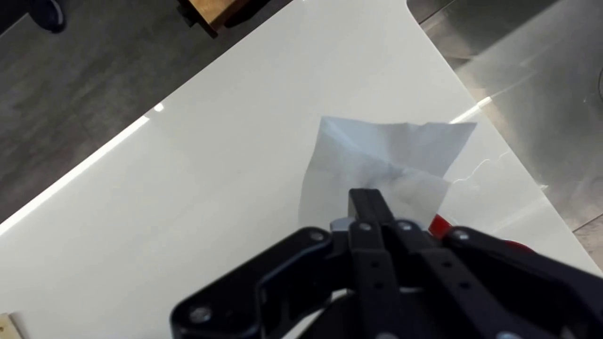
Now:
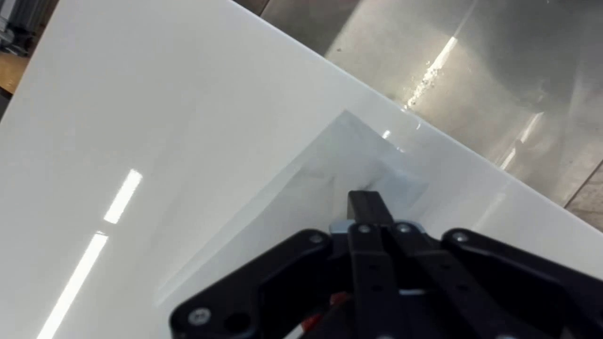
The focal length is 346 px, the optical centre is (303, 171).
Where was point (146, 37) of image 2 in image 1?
[361, 34]
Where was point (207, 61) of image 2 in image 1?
[396, 65]
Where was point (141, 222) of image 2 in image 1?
[310, 146]
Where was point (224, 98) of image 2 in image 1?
[398, 91]
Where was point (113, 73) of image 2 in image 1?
[330, 47]
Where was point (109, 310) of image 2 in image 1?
[264, 194]
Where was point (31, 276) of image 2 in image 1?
[214, 153]
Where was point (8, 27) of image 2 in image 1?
out of view
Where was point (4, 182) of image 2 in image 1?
[220, 86]
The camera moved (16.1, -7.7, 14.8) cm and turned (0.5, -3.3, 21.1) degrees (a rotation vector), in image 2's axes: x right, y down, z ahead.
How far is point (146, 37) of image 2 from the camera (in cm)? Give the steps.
In image 1: (361, 34)
Lens distortion: small
With the camera's turn undone = (361, 34) rotated by (-0.5, 3.3, -21.1) degrees = (328, 21)
Shift in x = 328 - 146 = 182 px
Pixels from centre = 328 - 303 = 25 px
Depth = (focal length · move right - pixels from centre · move ahead) / shift = (346 · 16.1 - 25 · 14.8) / 182 = (5570.6 - 370) / 182 = 5200.6 / 182 = 28.6 cm
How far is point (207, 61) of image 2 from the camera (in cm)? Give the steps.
In image 1: (396, 65)
Lens distortion: small
With the camera's turn undone = (396, 65) rotated by (-0.5, 3.3, -21.1) degrees = (372, 37)
Shift in x = 372 - 207 = 165 px
Pixels from centre = 372 - 303 = 69 px
Depth = (focal length · move right - pixels from centre · move ahead) / shift = (346 · 16.1 - 69 · 14.8) / 165 = (5570.6 - 1021.2) / 165 = 4549.4 / 165 = 27.6 cm
